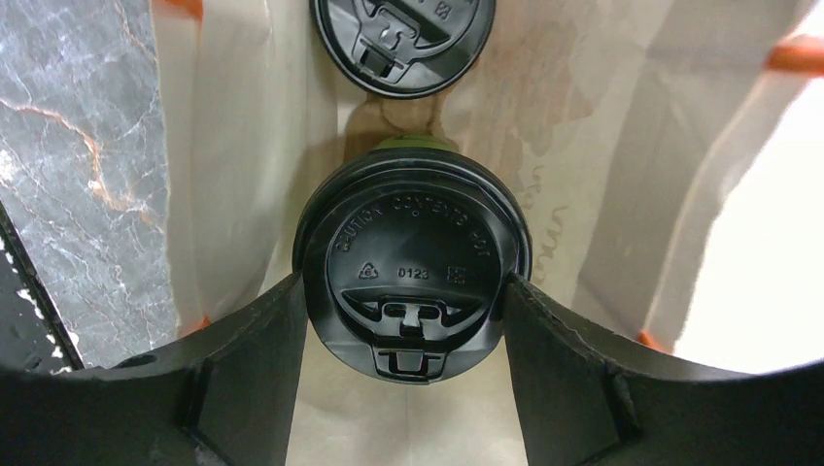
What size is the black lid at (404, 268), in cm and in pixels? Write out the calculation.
Actual span ≈ 8.5 cm
Edge pixels: (359, 370), (456, 155)
Apparent span = √((456 - 359)² + (370 - 155)²) = 236 px
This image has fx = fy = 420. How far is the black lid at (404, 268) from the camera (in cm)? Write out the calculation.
Distance = focal length · actual span / apparent span = 420 · 8.5 / 236 = 15.1 cm
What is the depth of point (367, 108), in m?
0.248
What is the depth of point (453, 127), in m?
0.262
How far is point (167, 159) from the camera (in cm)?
27.5
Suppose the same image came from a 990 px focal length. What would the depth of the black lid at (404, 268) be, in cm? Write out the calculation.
Distance = focal length · actual span / apparent span = 990 · 8.5 / 236 = 35.7 cm
